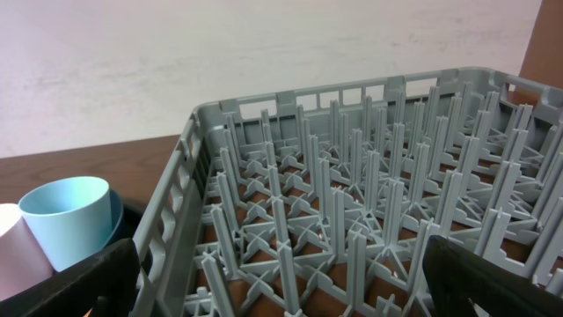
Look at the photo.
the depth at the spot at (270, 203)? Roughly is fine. The camera is 36 cm from the spot at (270, 203).
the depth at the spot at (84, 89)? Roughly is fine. The camera is 56 cm from the spot at (84, 89).
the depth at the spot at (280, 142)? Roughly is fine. The camera is 48 cm from the spot at (280, 142).
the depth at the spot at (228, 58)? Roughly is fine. The camera is 55 cm from the spot at (228, 58).
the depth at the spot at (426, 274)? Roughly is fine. The camera is 9 cm from the spot at (426, 274).
